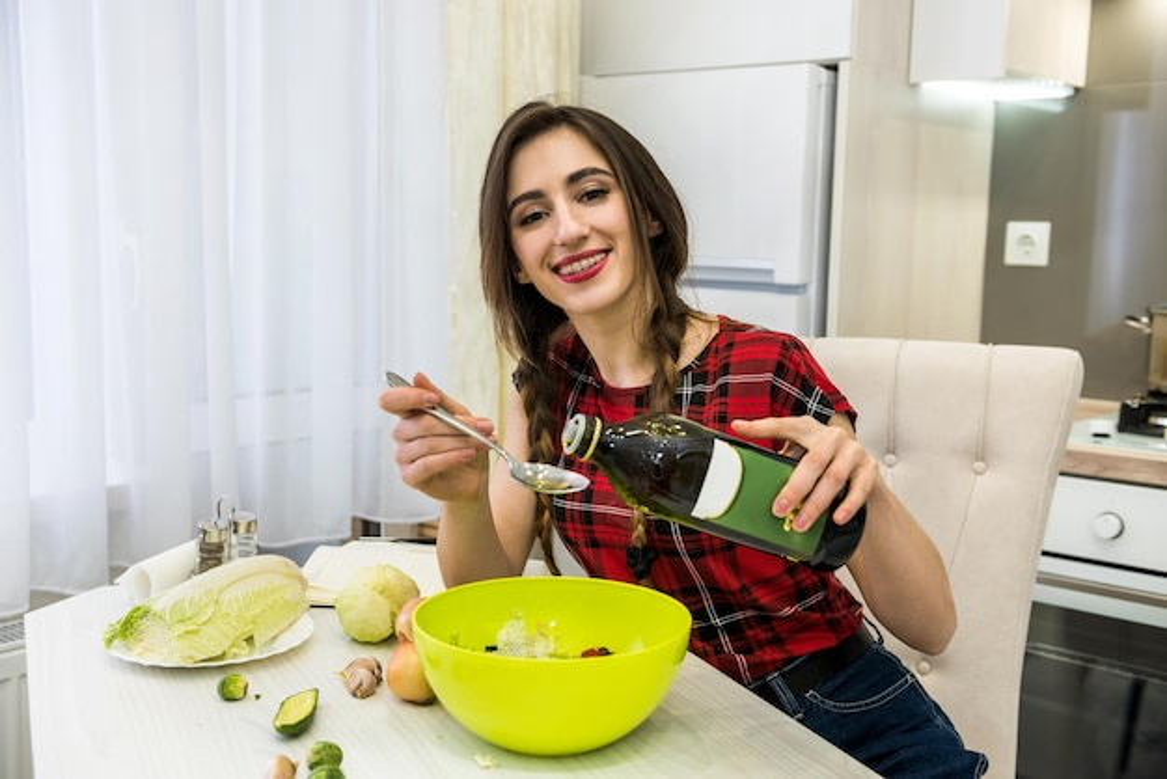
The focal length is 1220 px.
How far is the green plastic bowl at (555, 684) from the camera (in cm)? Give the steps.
Opposite edges: (411, 632), (691, 632)
Actual size ~ 22.5 cm
Size in the image = 691 - 411 = 280 px
Distance from the camera = focal length * actual size / size in the image = 1220 * 22.5 / 280 = 98.0 cm
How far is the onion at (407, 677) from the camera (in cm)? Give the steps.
Opposite edges: (398, 641), (423, 705)
Actual size ~ 6.2 cm
Size in the image = sqrt((423 - 398)**2 + (705 - 641)**2) = 69 px
Distance from the camera = focal length * actual size / size in the image = 1220 * 6.2 / 69 = 109.6 cm
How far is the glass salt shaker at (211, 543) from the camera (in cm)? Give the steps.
Opposite edges: (209, 519), (208, 571)
Actual size ~ 5.9 cm
Size in the image = sqrt((209 - 208)**2 + (571 - 519)**2) = 52 px
Distance from the camera = focal length * actual size / size in the image = 1220 * 5.9 / 52 = 138.4 cm
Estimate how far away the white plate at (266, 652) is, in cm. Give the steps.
Opposite edges: (114, 657), (315, 623)
Actual size ~ 20.4 cm
Size in the image = sqrt((315 - 114)**2 + (657 - 623)**2) = 204 px
Distance from the camera = focal length * actual size / size in the image = 1220 * 20.4 / 204 = 122.0 cm
